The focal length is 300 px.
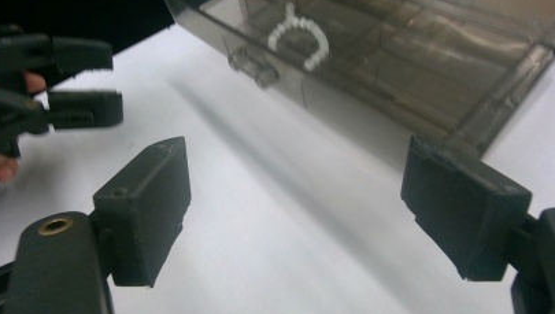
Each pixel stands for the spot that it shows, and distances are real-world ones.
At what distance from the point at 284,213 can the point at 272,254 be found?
30 millimetres

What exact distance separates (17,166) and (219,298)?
0.648 ft

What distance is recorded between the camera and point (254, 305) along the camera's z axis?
17.9cm

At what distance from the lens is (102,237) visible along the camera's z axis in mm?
66

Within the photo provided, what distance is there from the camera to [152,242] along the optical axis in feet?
0.243

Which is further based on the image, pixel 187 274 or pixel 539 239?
pixel 187 274

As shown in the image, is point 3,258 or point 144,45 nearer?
point 3,258

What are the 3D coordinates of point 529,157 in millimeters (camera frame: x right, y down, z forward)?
(176, 0, 208)

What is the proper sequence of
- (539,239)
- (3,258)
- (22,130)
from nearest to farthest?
(539,239) < (22,130) < (3,258)

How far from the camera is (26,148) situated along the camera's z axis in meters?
0.284

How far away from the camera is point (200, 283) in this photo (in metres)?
0.190

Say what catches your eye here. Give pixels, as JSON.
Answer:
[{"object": "box", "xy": [410, 54]}]

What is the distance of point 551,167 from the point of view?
0.660ft

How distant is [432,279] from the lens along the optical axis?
0.174m

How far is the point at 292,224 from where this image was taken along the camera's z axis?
0.671ft

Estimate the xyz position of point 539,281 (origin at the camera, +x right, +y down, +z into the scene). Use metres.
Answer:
(0.054, 0.026, 0.062)

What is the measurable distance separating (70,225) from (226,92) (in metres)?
0.241

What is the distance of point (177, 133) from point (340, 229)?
16.6 cm
